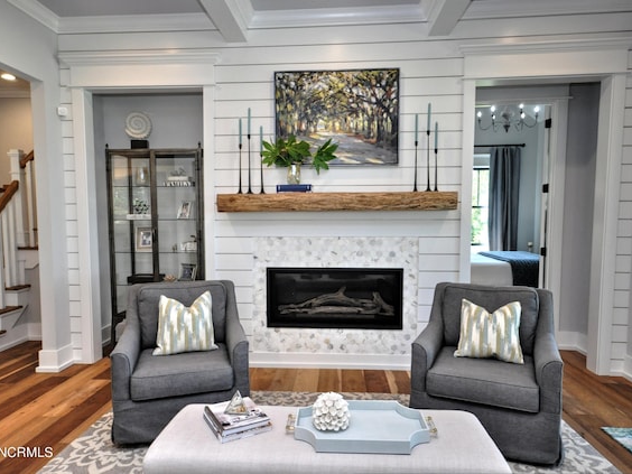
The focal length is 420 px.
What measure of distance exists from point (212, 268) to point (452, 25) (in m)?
2.81

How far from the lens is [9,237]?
14.1 ft

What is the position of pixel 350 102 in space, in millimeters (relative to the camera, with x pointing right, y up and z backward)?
(290, 1145, -3558)

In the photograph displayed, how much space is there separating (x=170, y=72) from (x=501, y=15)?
2794mm

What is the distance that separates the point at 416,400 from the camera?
95.1 inches

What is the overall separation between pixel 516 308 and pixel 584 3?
2.58m

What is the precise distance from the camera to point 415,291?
12.0 ft

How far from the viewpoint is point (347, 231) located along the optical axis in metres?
3.65

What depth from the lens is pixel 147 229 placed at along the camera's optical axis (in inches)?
158

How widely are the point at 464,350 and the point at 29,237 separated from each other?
4616 millimetres

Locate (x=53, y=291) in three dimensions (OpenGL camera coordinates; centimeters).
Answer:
(-228, -48, -360)

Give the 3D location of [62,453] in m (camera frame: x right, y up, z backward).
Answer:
(-1.42, -1.21, -2.32)

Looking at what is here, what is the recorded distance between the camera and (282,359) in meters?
3.71

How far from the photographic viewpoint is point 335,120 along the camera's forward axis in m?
3.58

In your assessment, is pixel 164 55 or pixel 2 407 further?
pixel 164 55

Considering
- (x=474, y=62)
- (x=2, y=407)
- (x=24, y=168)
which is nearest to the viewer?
(x=2, y=407)

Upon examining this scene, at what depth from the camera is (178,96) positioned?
161 inches

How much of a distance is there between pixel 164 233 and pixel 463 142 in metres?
2.84

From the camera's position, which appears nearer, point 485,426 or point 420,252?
point 485,426

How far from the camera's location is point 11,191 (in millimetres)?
4344

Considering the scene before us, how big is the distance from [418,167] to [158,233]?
2.47m

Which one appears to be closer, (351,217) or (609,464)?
(609,464)

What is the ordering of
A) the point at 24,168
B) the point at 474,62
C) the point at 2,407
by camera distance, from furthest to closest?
1. the point at 24,168
2. the point at 474,62
3. the point at 2,407
